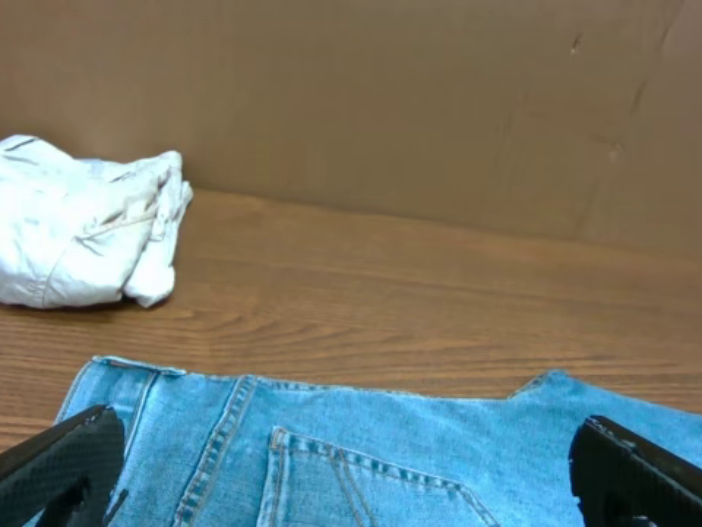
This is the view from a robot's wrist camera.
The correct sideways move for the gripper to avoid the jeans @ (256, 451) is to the right.
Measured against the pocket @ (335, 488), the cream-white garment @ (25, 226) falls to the left in the image.
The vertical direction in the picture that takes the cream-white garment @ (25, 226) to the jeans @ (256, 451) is down.
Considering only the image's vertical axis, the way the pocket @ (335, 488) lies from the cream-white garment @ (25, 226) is down.
